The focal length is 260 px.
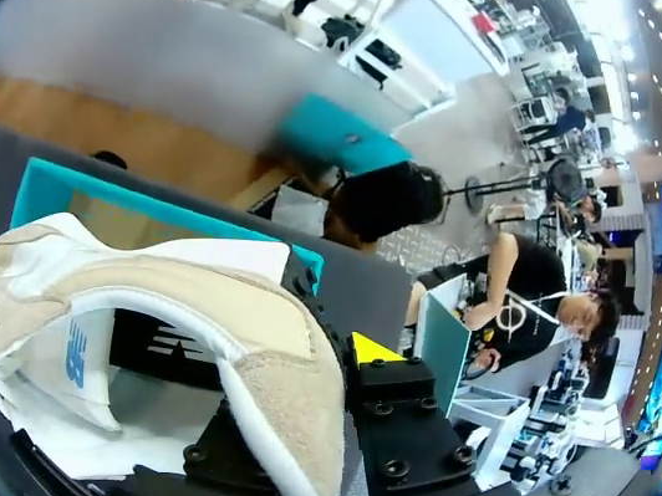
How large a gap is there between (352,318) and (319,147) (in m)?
0.713

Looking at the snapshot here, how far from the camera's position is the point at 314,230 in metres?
1.019

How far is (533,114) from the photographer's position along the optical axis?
297.2cm

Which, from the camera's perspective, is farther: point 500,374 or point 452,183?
point 500,374

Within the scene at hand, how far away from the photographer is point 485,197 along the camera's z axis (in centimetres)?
227.2

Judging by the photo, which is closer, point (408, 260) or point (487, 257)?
point (487, 257)

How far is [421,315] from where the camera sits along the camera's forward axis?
78.8 cm

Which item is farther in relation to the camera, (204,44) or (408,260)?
(408,260)

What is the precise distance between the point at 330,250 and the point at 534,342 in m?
0.990

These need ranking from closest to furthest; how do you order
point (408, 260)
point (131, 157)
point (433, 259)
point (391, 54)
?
point (391, 54), point (131, 157), point (408, 260), point (433, 259)

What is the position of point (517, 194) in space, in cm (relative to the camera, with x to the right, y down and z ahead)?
(241.4, -67.0, 272.3)

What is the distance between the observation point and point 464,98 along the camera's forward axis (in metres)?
2.243

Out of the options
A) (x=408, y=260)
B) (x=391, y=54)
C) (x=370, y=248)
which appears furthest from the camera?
(x=408, y=260)

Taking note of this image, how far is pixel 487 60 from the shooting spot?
545 mm

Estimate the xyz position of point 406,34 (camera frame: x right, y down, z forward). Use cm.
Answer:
(23.7, -66.4, 58.8)

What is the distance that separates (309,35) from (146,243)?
1.549 m

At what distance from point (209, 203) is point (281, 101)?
1.709ft

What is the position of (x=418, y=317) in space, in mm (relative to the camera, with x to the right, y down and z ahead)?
(283, 227, 794)

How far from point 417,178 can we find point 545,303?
2.572 ft

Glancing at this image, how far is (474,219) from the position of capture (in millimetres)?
2137

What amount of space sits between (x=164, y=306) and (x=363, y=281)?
46.0cm

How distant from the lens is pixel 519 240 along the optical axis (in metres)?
0.794

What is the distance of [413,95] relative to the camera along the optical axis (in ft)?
2.698
